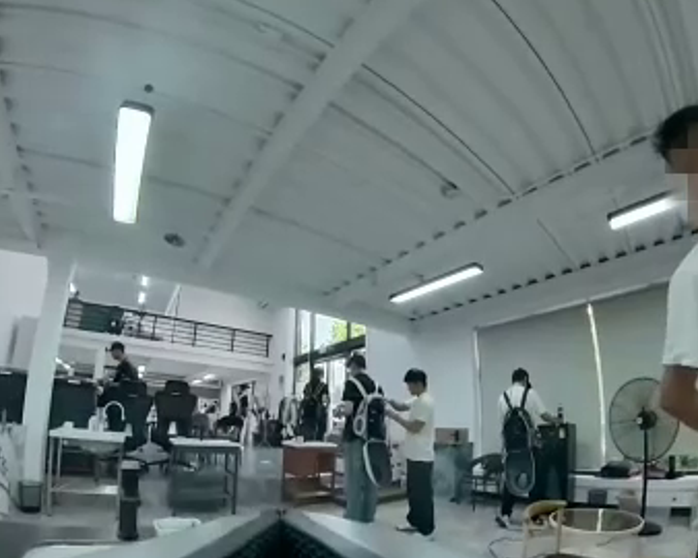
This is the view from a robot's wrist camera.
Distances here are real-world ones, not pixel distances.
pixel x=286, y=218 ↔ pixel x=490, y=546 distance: 3.86 m.
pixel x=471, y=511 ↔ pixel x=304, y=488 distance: 2.38 m.
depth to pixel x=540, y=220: 3.25 m.
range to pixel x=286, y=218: 3.28 m.
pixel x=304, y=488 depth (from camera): 3.73 m.
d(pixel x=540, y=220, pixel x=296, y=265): 2.90 m.
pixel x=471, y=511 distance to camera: 3.47 m.
